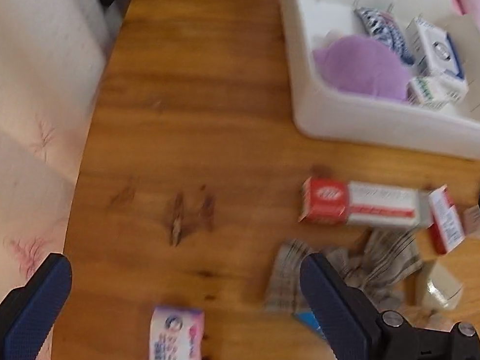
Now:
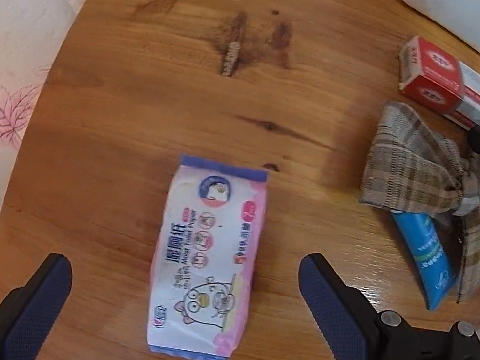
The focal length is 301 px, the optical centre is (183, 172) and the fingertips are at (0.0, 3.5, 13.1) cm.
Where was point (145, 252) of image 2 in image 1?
[144, 355]
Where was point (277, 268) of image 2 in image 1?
[222, 352]
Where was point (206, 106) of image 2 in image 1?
[164, 268]
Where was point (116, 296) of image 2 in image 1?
out of view
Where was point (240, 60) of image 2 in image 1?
[182, 233]
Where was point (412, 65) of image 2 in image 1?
[305, 204]
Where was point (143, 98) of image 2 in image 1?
[126, 268]
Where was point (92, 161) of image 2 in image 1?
[103, 309]
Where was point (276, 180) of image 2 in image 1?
[211, 305]
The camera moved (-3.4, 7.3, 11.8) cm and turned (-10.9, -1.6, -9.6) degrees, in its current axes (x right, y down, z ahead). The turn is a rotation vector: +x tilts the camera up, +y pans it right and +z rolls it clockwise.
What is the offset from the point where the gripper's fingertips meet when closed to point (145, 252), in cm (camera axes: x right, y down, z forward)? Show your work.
In image 1: (144, 355)
Lens distortion: too large to triangulate
Depth ≈ 16.2 cm
Right of the camera = (x − centre x) × depth / focal length = (145 − 183) × 16.2 / 301 = -2.0 cm
Down from the camera = (y − centre y) × depth / focal length = (252 − 172) × 16.2 / 301 = 4.3 cm
From the fingertips = (right, down, depth) − fingertips = (-2.0, 4.3, 16.2) − (0.0, 3.5, 13.1) = (-2.0, 0.8, 3.1) cm
Between the fingers? no
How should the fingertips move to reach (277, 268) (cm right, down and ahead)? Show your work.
In image 1: (222, 352)
Lens distortion: large, but it mostly cancels out here
With the camera's turn undone = (222, 352) rotated by (10.9, 1.6, 9.6) degrees = (203, 286)
Parallax in x = 203 − 277 = -74 px
Pixels from centre = 203 − 183 = 20 px
Depth = (focal length × move right − pixels from centre × move ahead) / parallax = (301 × (-3.4) − 20 × 11.8) / (-74) = (-1023.4 − 236) / (-74) = -1259.4 / (-74) = 17.0 cm
Right of the camera ≈ 5.7 cm
Down from the camera ≈ 5.9 cm
From the fingertips = (right, down, depth) − fingertips = (5.7, 5.9, 17.0) − (0.0, 3.5, 13.1) = (5.7, 2.4, 3.9) cm
Between the fingers? no
